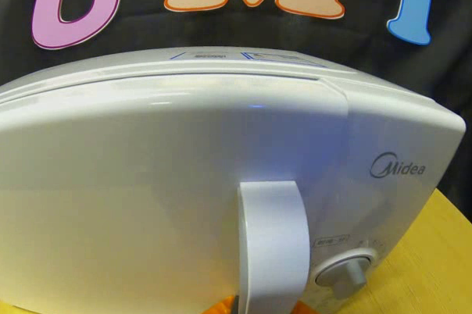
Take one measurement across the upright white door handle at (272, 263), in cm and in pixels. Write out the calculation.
Real span: about 2.1 cm
Opposite edges: (240, 263), (310, 263)
Apparent span = 310 - 240 = 70 px
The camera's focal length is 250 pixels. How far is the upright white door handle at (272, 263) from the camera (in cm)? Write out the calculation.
Distance from the camera = focal length * real span / apparent span = 250 * 2.1 / 70 = 7.5 cm
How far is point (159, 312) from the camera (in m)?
0.150
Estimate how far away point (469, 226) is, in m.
0.352
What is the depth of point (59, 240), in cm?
9.4
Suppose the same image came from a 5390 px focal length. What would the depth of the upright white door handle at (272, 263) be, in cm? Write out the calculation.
Distance from the camera = focal length * real span / apparent span = 5390 * 2.1 / 70 = 161.7 cm
